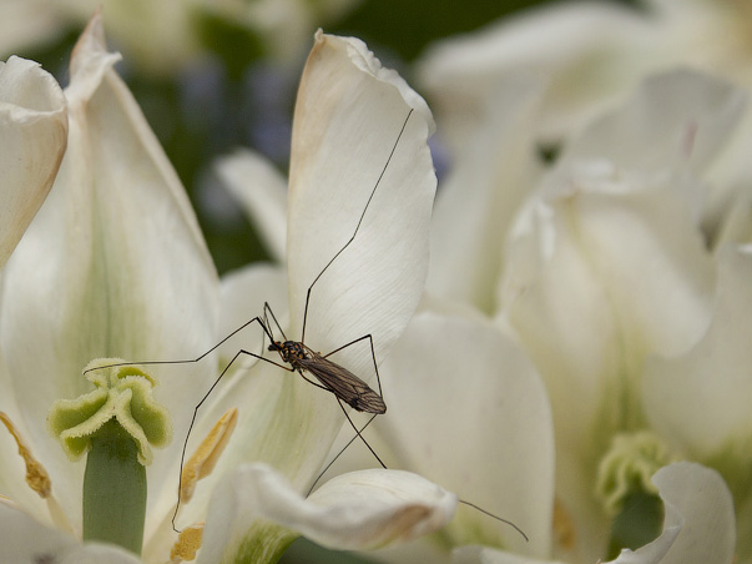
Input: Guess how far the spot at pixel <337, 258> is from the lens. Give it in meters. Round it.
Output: 0.19
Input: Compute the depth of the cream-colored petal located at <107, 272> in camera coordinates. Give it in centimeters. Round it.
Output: 21
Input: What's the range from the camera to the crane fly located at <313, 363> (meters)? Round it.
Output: 0.19
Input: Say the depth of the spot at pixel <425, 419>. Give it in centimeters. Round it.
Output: 21
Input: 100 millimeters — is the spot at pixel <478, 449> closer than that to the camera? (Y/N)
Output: N
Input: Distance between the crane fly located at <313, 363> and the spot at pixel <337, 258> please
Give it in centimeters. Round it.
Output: 1
